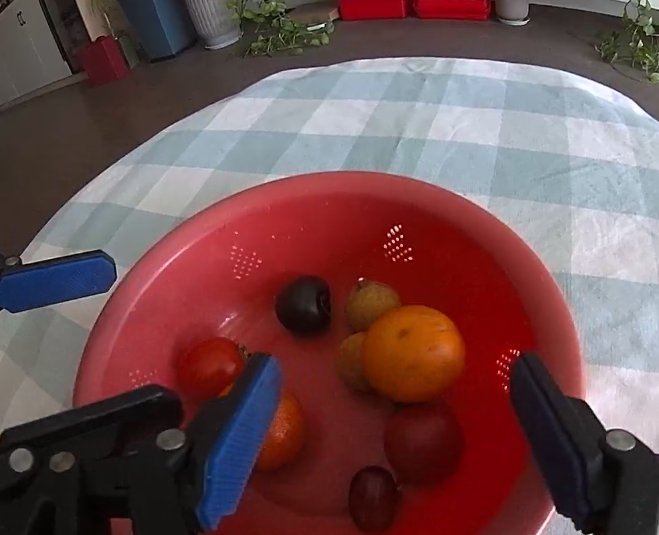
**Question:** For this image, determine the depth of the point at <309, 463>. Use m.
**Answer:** Somewhere near 0.164 m.

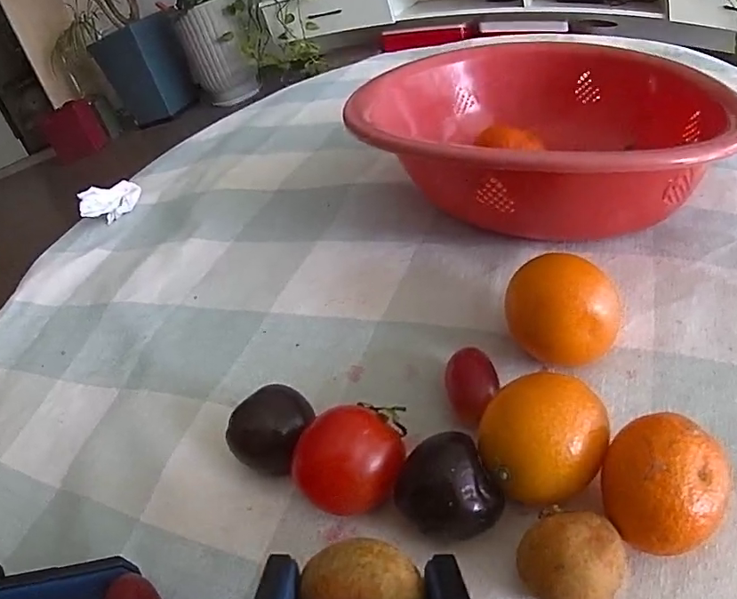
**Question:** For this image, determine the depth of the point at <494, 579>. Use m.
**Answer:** Somewhere near 0.129 m.

